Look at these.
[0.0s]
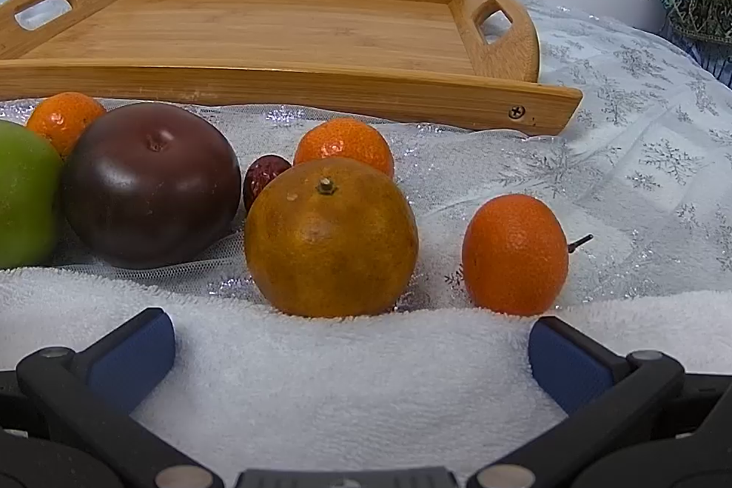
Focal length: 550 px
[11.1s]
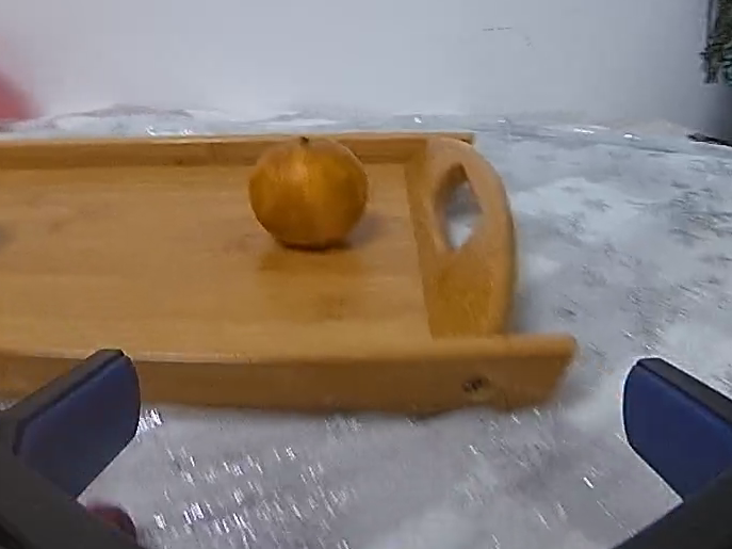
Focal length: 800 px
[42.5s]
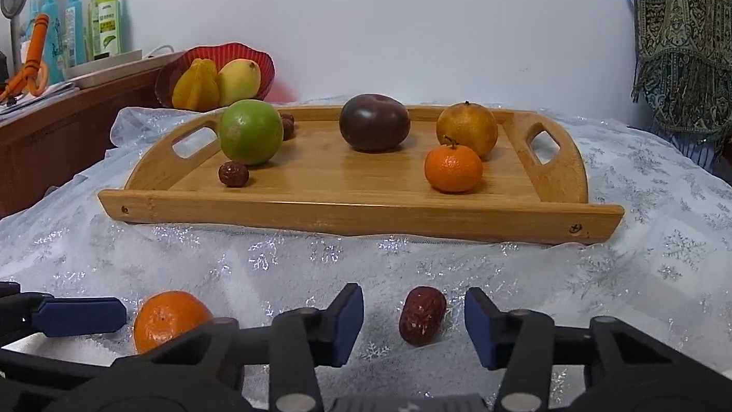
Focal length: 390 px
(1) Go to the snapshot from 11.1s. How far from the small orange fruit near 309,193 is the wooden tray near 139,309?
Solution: 8.9cm
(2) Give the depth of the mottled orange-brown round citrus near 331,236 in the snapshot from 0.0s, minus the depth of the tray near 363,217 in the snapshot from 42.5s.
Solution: -7.4cm
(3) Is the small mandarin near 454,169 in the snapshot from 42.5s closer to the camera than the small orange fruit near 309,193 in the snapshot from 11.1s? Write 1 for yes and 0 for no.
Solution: 1
